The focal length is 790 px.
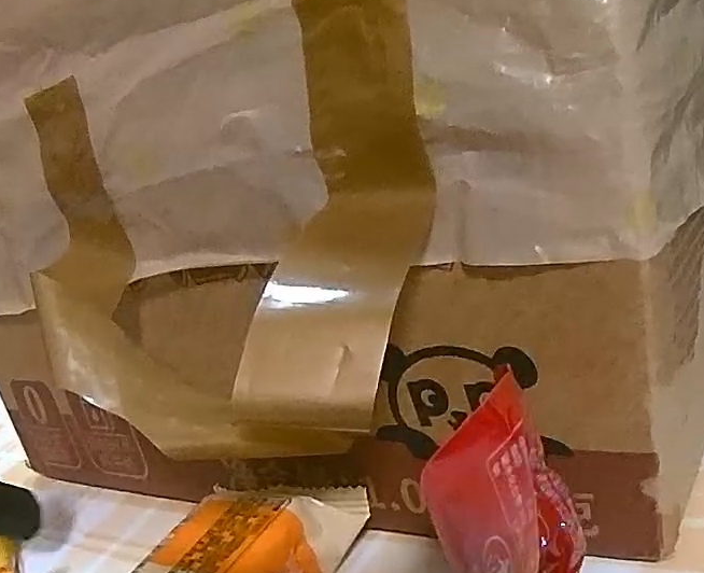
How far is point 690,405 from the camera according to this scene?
20.5 centimetres

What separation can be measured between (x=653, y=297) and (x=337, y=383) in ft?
0.233

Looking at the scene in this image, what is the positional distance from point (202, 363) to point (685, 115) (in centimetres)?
15.3

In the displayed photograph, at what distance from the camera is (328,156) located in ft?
0.620

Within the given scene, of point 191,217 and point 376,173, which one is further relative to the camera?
point 191,217

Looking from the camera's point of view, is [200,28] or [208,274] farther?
[208,274]

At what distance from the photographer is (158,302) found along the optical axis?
24.2 cm

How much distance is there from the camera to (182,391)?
18.1cm

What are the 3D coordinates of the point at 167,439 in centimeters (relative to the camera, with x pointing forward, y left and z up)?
(17.0, 4.1, -3.2)

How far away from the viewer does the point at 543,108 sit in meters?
0.159

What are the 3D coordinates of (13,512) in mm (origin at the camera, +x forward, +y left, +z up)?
(248, 118, -69)

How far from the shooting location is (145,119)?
0.216 m

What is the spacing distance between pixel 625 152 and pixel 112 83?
0.142 m

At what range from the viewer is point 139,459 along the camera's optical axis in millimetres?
290

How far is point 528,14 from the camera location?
15.4cm

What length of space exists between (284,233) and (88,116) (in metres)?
0.077

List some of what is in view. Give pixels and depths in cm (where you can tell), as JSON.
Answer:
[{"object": "red snack packet", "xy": [503, 553]}, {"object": "cardboard box", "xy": [315, 165], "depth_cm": 19.2}]
